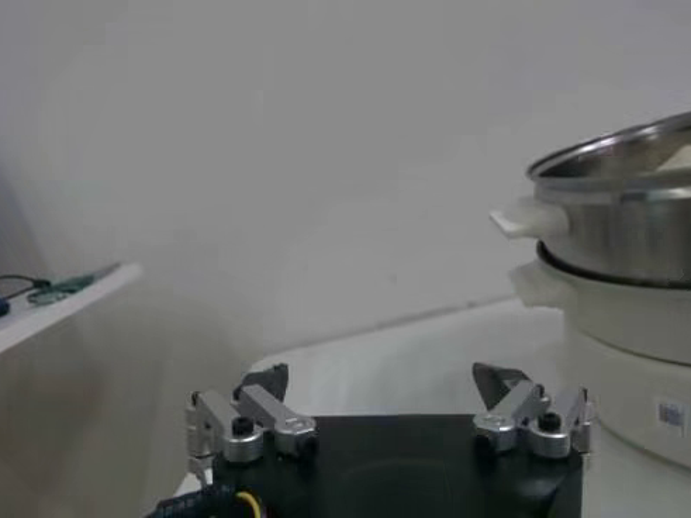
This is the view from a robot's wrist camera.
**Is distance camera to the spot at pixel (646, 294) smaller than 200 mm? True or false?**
False.

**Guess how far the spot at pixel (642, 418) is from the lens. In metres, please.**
Roughly 0.321 m.

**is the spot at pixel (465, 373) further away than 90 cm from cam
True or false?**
False.

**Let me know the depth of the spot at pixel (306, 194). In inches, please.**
Looks like 27.4 in.

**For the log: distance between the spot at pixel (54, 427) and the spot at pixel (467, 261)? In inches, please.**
Estimated: 31.3 in.

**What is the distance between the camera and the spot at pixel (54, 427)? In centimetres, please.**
Depth: 85.0 cm.

